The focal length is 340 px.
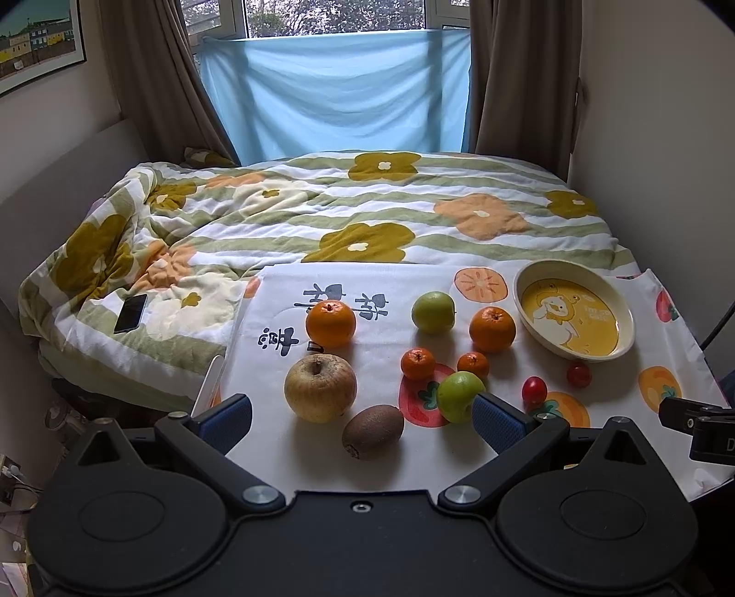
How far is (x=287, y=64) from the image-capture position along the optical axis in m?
1.257

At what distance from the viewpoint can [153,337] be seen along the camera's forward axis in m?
0.680

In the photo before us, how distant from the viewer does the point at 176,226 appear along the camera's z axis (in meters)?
0.995

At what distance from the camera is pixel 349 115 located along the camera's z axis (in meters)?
1.448

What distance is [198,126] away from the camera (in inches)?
54.71

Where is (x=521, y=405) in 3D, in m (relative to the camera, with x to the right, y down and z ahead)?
(0.179, 0.098, 0.345)

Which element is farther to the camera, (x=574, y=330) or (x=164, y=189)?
(x=164, y=189)

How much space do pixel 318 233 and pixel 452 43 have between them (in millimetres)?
1177

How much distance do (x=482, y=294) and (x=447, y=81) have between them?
4.584ft

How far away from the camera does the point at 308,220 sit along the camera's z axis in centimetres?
100.7

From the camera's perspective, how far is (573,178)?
129.8 centimetres

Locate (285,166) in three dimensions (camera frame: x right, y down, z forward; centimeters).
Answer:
(-30.5, -61.4, 126.0)

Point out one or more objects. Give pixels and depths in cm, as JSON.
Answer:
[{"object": "green apple", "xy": [460, 395], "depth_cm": 31.5}, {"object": "big pale apple", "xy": [320, 388], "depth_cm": 31.2}, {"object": "bed", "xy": [367, 216], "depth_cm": 97.6}, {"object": "kiwi", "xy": [372, 430], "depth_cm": 30.5}]

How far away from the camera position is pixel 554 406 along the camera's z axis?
0.340 metres

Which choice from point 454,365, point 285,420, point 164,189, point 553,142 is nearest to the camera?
point 285,420

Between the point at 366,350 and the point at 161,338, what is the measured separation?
0.526 meters

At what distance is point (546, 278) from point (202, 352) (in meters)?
0.660

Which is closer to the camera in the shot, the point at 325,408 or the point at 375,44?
the point at 325,408
